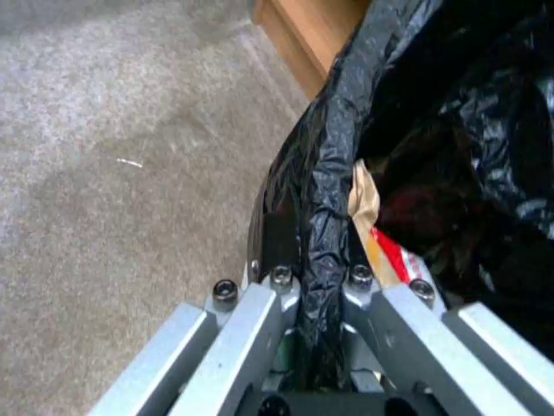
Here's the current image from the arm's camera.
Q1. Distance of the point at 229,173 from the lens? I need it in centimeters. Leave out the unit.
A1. 41.8

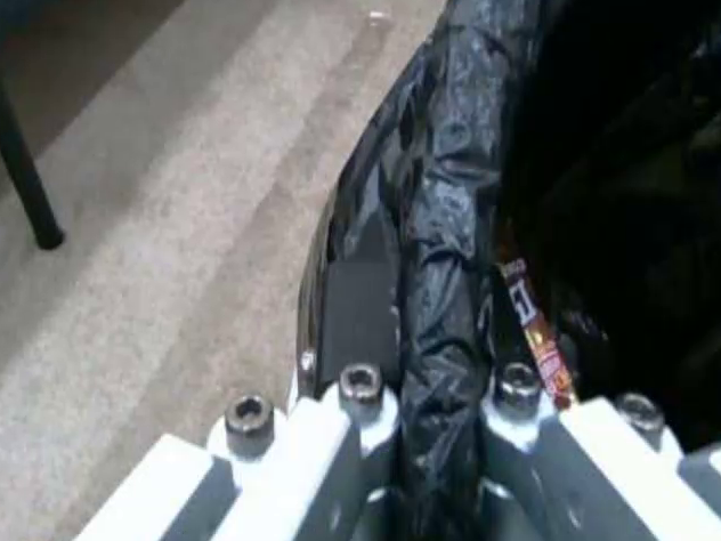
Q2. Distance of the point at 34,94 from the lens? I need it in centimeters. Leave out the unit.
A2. 76.2

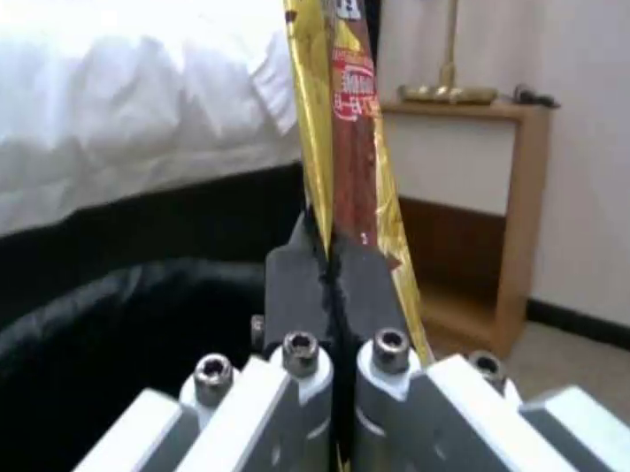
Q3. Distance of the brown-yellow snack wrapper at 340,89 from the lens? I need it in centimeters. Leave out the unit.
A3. 14.2

